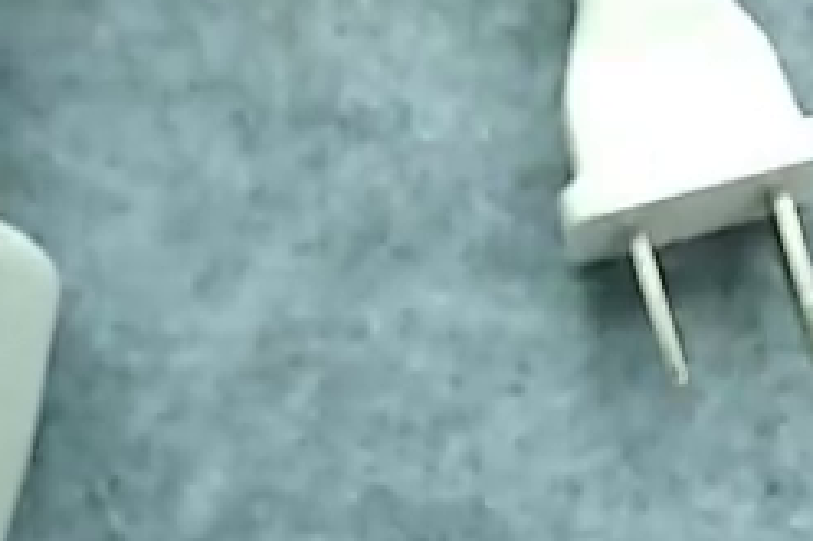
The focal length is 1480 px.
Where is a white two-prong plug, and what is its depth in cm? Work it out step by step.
Location: (690, 129)
Endpoints: (566, 95), (788, 79)
Span in the image = sqrt((788 - 566)^2 + (95 - 79)^2) = 223 px
Real span ≈ 1.9 cm
Distance from the camera = focal length * real span / span in the image = 1480 * 1.9 / 223 = 12.6 cm
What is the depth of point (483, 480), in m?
0.13
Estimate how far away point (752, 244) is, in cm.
13.4
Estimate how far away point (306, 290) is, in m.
0.13
